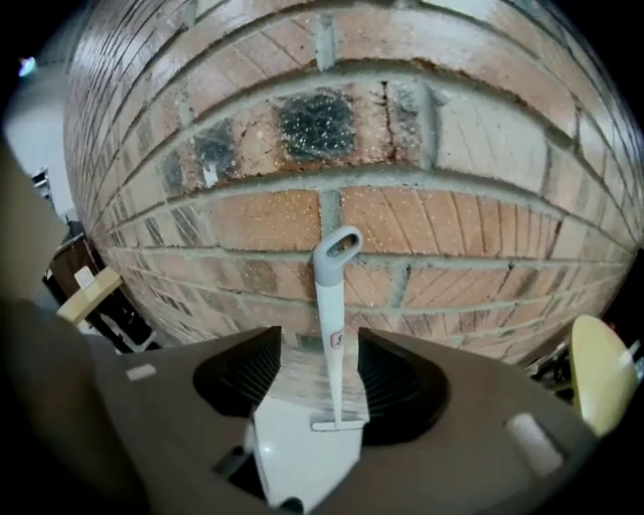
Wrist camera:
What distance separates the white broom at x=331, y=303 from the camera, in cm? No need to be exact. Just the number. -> 13
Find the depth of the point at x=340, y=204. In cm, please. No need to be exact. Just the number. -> 10
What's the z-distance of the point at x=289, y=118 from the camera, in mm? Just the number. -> 73
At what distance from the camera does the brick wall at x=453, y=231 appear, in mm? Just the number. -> 90
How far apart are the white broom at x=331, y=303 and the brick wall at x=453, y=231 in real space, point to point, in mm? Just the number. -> 111
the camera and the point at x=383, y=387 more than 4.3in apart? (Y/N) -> N
